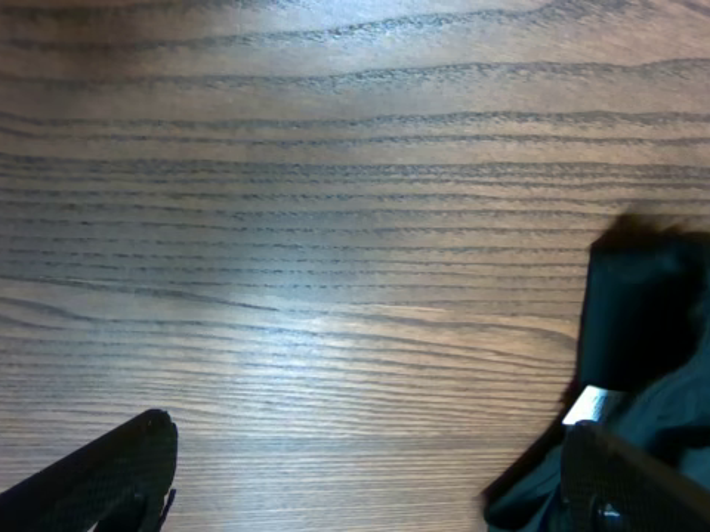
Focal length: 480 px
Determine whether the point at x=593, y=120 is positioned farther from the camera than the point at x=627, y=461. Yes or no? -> yes
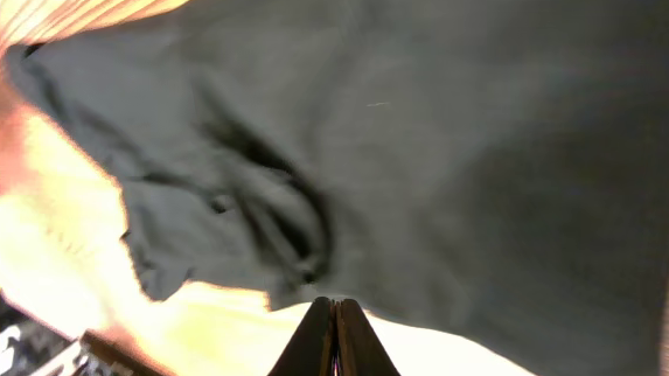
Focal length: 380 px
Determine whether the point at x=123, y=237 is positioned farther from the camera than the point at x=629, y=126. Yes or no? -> yes
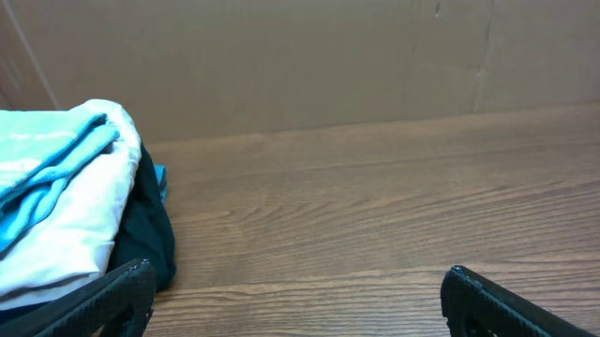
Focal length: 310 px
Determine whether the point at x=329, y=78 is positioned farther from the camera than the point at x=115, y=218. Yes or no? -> yes
